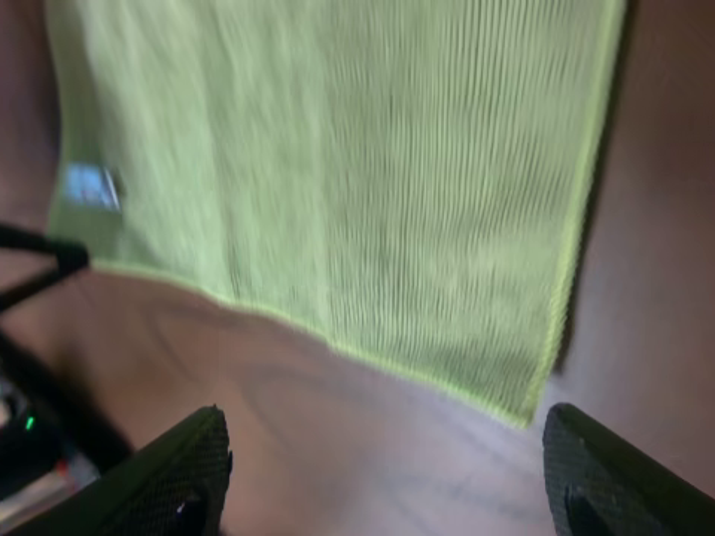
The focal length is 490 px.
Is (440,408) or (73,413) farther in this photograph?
(73,413)

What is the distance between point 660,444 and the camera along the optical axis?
0.15 m

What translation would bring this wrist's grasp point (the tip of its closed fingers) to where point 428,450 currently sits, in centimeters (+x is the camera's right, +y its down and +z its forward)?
(2.7, 4.5, 11.3)

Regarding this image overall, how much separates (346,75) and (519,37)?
6.4 cm

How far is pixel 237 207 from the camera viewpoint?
23.5cm

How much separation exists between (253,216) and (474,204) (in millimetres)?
112

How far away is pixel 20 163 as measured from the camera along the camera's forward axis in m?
0.37

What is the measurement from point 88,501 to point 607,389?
14.6cm

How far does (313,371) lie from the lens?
0.24 m

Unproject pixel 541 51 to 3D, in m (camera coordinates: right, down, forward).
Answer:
(0.052, -0.062, 0.134)

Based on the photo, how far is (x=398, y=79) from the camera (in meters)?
0.16

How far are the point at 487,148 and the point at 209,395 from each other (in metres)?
0.24

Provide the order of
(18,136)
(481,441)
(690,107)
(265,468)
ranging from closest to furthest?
(690,107) → (481,441) → (265,468) → (18,136)

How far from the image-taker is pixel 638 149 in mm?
127

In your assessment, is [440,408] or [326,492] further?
[326,492]

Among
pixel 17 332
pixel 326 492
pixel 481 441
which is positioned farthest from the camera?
pixel 17 332

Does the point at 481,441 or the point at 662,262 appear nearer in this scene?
the point at 662,262

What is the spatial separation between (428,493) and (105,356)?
0.29 meters

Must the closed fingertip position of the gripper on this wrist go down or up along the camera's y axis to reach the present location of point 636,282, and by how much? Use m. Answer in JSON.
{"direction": "up", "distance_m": 0.030}

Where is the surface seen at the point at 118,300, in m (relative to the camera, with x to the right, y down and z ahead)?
(-0.167, 0.022, 0.345)

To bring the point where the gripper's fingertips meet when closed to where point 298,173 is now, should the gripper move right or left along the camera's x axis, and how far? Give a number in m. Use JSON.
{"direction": "left", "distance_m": 0.029}

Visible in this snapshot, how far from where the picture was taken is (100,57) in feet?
0.87

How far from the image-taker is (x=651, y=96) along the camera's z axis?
12.1 cm

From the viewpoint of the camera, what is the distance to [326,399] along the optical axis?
23.9cm

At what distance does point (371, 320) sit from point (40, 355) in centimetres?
43.3

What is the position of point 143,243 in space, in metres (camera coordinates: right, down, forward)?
(-0.129, -0.015, 0.299)

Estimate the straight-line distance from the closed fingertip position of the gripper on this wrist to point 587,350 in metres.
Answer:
0.09
